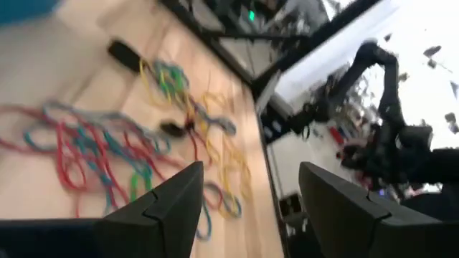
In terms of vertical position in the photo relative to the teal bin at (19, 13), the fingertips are further down.
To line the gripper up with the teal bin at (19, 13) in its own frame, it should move 9 inches left and 3 inches up.
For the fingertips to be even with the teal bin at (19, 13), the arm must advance 6 inches.
